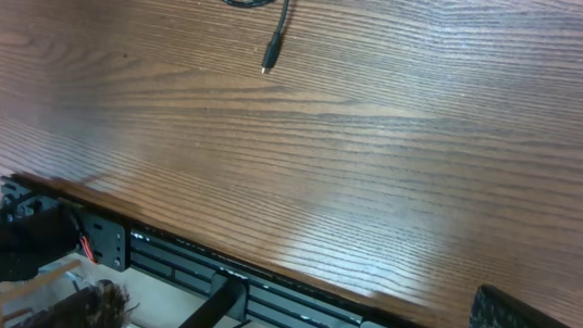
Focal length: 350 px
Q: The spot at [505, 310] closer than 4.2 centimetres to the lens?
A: no
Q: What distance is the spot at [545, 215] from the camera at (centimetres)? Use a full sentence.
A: The spot at [545, 215] appears at a camera distance of 28.1 centimetres.
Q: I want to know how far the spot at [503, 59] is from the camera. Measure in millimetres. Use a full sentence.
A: In camera coordinates, the spot at [503, 59] has a depth of 272 millimetres.
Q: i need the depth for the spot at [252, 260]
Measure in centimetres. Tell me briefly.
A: The depth of the spot at [252, 260] is 41.0 centimetres.
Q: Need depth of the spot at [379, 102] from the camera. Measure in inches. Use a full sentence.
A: The distance between the lens and the spot at [379, 102] is 12.4 inches.
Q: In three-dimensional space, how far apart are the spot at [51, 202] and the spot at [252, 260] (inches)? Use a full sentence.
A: The vector from the spot at [51, 202] to the spot at [252, 260] has a length of 11.8 inches.
